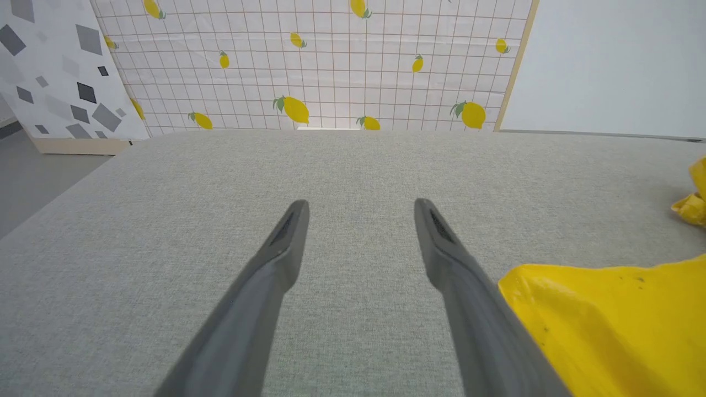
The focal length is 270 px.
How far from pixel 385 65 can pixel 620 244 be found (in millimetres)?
740

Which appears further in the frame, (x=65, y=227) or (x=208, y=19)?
(x=208, y=19)

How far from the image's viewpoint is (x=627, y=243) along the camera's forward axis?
0.213m

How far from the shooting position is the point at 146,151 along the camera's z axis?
0.366m

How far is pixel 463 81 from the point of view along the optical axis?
2.709ft

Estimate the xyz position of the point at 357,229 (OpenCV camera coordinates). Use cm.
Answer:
(0.5, 3.4, 22.7)

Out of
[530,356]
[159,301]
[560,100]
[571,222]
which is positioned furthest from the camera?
[560,100]

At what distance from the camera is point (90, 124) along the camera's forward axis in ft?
3.196

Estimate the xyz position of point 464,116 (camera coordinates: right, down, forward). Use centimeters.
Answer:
(37.3, -24.0, 89.1)

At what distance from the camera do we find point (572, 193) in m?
0.267

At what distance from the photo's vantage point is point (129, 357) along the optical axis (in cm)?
15.3

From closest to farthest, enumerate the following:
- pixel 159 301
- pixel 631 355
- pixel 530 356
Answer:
pixel 530 356
pixel 631 355
pixel 159 301

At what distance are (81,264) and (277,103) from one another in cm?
77.3

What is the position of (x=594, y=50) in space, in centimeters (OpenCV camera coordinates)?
(85.4, -48.7, 90.7)

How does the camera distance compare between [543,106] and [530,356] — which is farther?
[543,106]

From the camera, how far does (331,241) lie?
0.710ft

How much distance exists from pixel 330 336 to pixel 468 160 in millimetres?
256

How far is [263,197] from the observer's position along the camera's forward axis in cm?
26.4

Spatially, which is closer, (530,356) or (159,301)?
(530,356)

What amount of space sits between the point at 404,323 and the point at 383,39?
795 millimetres

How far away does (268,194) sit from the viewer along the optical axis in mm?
268

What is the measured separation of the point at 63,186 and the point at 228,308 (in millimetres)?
1291

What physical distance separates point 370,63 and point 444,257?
0.833 metres
